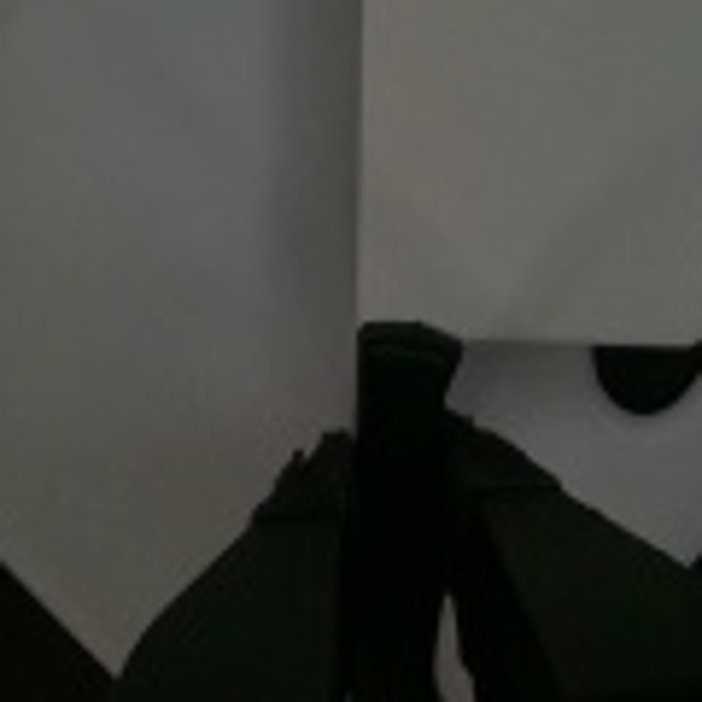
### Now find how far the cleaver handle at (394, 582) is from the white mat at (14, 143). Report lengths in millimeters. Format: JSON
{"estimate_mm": 93}

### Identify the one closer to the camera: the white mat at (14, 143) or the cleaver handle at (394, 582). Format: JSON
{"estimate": "cleaver handle"}

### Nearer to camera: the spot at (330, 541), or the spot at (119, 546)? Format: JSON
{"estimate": "spot at (330, 541)"}

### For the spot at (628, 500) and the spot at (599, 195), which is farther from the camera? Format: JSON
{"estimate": "spot at (628, 500)"}

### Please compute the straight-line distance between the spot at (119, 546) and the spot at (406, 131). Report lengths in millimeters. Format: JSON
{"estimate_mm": 86}

